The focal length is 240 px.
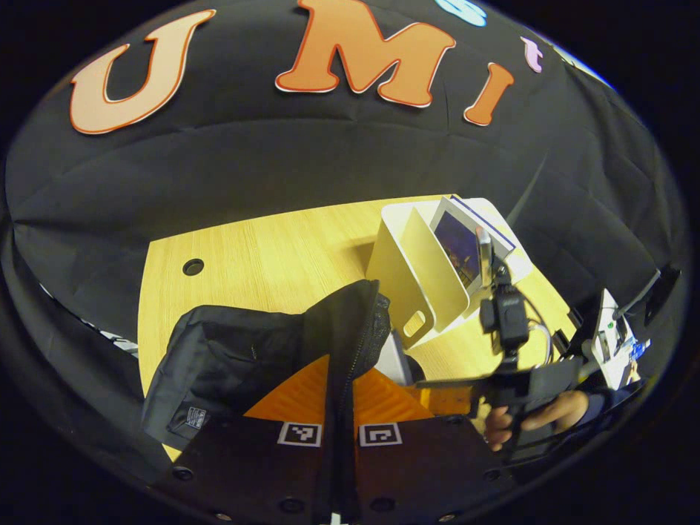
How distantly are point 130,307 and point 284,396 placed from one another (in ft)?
3.011

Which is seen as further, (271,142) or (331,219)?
(331,219)

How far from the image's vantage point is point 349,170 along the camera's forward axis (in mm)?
601

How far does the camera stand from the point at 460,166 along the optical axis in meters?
0.694

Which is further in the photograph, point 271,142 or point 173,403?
point 271,142

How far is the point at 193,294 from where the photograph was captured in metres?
0.438

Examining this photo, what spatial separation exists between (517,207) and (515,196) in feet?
0.277

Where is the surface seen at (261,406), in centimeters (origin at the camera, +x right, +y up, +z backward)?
(-3.7, -7.0, -7.9)

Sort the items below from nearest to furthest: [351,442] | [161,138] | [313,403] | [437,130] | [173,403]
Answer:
[351,442]
[313,403]
[173,403]
[161,138]
[437,130]

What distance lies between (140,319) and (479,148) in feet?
3.624

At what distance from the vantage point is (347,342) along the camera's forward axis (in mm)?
132

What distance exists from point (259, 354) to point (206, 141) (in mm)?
464

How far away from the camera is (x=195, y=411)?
196 millimetres

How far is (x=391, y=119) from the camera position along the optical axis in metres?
0.477

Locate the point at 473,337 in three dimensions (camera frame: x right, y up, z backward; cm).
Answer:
(29.2, -19.7, -47.7)

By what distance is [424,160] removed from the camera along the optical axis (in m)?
0.655

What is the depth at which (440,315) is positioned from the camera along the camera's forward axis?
0.453 metres

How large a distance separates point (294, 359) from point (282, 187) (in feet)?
1.521

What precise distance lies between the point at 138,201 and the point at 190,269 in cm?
24.3

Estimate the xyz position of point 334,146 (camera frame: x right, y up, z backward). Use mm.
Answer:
(-31, 315, -505)

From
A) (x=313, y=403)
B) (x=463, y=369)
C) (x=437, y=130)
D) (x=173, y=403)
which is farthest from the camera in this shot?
(x=437, y=130)

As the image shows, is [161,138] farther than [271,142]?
No

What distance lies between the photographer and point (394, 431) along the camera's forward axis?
0.062 m
